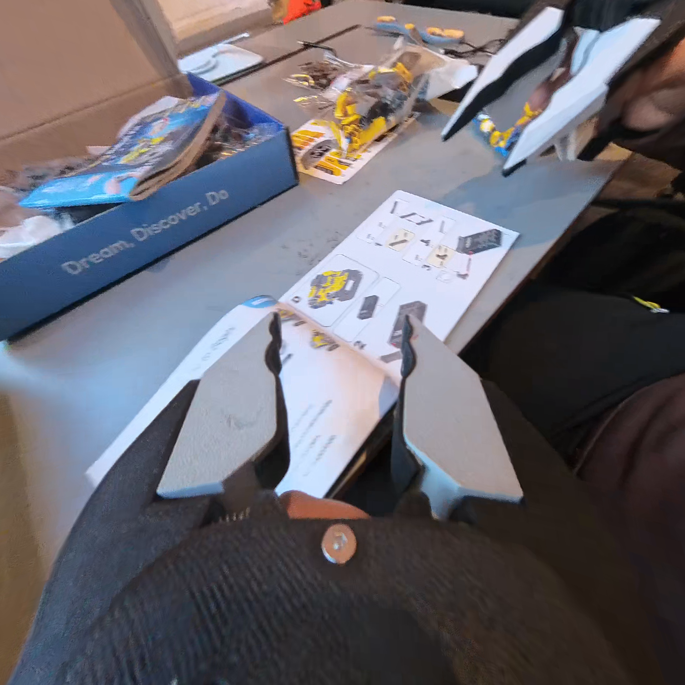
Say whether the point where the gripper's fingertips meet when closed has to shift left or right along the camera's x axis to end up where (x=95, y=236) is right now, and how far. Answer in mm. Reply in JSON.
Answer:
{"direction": "left", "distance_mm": 199}

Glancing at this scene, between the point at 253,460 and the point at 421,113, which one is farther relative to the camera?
the point at 421,113

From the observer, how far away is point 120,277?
26.4 centimetres

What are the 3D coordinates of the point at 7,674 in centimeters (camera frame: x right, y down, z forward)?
(-16.0, 15.8, 13.7)

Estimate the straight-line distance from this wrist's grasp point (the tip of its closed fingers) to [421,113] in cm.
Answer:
39.6

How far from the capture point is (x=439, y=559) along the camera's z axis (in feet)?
0.157

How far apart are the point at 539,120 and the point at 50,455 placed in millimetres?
393

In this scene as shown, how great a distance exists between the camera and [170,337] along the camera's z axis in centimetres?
23.2

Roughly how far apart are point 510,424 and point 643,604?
20.6cm

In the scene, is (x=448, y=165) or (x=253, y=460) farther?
(x=448, y=165)

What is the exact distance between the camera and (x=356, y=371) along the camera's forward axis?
17.8 cm

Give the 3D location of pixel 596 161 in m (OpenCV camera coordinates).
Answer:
(0.272, -0.194, 0.307)

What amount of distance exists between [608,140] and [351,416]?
330mm

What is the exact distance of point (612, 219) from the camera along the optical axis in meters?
0.659

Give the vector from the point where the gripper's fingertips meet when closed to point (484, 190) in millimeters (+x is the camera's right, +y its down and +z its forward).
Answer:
(147, -142, 145)

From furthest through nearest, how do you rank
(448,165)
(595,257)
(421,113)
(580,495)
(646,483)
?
(595,257)
(421,113)
(448,165)
(646,483)
(580,495)

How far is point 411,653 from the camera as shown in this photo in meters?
0.039

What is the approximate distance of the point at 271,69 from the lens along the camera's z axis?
0.515 meters

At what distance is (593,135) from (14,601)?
1.665ft

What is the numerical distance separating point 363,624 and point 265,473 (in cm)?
3.7

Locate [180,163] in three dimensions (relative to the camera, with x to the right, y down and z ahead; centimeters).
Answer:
(-14.7, -16.3, 26.1)

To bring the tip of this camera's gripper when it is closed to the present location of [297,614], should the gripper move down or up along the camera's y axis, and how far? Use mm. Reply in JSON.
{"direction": "down", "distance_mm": 55}

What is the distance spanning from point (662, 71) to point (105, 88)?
533 millimetres

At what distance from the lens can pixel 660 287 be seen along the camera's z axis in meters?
0.594

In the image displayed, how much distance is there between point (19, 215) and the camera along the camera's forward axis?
24.7 cm

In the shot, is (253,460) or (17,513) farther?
(17,513)

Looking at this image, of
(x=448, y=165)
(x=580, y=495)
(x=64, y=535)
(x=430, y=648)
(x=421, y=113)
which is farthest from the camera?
(x=421, y=113)
